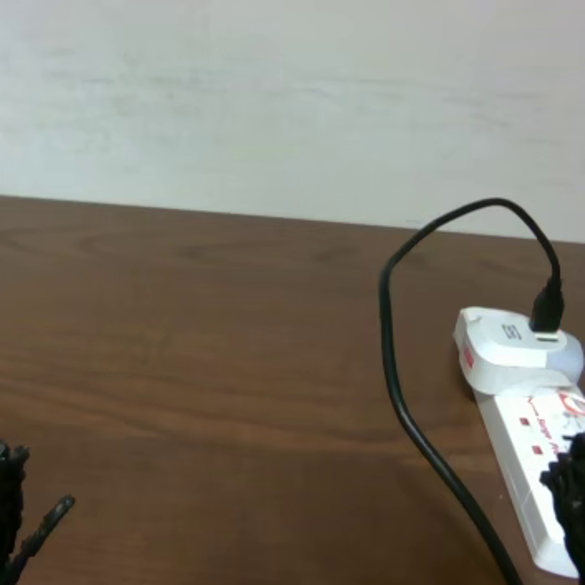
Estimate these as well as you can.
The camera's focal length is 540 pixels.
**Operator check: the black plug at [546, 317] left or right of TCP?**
right

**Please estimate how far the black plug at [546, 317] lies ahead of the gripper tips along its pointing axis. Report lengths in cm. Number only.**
23.0

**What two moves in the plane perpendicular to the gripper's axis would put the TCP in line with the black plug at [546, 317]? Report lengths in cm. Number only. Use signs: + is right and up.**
[16.6, -8.0]

